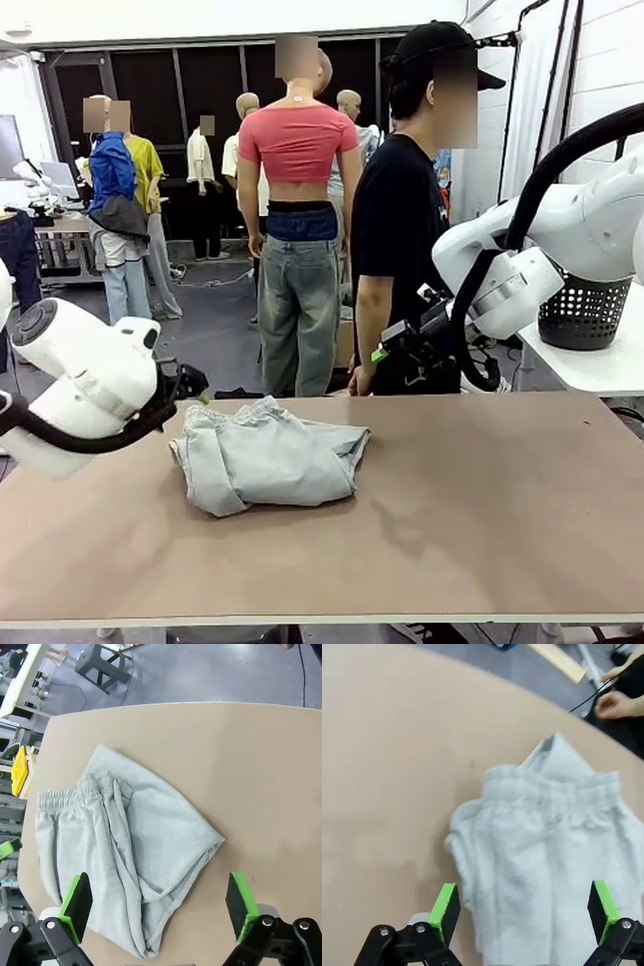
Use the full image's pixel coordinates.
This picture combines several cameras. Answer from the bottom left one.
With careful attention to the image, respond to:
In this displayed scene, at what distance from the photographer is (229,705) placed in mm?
297

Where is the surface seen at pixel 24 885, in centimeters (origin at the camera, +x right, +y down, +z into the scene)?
(-45.0, 26.4, 68.4)

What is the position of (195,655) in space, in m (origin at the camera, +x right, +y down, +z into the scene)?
(0.241, -1.064, 1.491)

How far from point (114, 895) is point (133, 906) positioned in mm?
34

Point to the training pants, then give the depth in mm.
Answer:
(126, 846), 340 mm

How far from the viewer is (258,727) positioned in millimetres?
268

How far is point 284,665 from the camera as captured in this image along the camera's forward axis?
3.515 ft

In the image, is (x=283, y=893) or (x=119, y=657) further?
(x=119, y=657)

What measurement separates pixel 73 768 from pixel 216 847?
0.40 metres

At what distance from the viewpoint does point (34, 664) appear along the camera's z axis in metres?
1.30

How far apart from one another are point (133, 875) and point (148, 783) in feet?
0.45

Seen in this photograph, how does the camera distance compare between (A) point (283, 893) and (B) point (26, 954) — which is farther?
(A) point (283, 893)

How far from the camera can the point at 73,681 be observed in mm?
2737

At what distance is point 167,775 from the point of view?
351 millimetres

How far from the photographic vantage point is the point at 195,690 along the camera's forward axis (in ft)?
4.77

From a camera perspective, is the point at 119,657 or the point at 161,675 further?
the point at 119,657

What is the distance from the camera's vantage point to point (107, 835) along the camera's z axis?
0.35 meters

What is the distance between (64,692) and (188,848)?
128.81 inches
